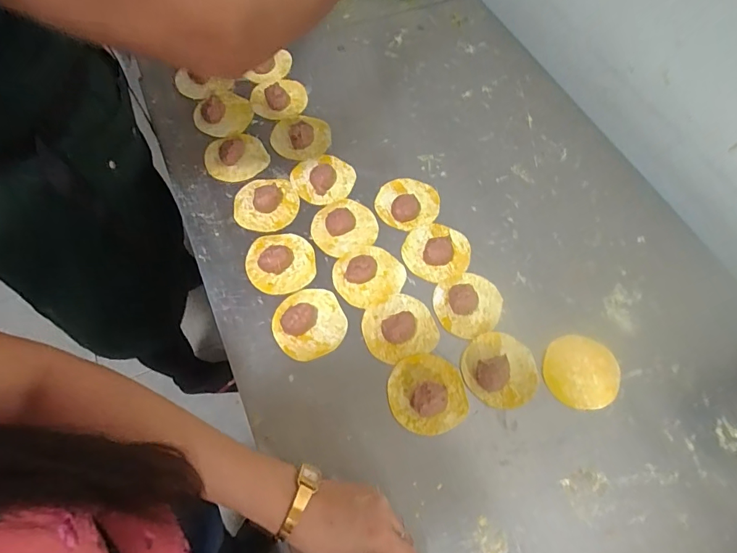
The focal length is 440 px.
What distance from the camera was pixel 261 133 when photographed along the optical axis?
0.630 metres

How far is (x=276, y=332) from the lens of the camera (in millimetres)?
497

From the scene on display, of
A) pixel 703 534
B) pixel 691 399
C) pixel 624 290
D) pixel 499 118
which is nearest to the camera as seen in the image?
pixel 703 534

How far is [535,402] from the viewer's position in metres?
0.471

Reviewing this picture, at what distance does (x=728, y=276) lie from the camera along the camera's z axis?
1.852ft

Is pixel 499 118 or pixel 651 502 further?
pixel 499 118

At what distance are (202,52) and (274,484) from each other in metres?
0.368

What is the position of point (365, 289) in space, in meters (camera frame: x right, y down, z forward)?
(-0.003, 0.015, 0.530)

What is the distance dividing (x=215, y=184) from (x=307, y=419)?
1.088 ft

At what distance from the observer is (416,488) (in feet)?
1.407

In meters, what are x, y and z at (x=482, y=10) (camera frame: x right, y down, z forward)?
(0.192, -0.450, 0.748)

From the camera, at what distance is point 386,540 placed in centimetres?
35.0

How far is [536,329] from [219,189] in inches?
17.09

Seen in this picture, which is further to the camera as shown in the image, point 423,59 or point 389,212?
point 423,59

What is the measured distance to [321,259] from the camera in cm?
54.3

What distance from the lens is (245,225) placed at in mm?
562

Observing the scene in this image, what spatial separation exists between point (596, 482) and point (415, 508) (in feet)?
0.597

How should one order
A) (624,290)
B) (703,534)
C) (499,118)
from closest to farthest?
(703,534) < (624,290) < (499,118)

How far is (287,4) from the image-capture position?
366 mm

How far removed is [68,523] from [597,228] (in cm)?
59.9

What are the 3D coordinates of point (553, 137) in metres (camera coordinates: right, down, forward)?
(0.270, -0.203, 0.648)

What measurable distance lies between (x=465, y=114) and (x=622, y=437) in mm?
474

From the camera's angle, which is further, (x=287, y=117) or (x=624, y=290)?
(x=287, y=117)
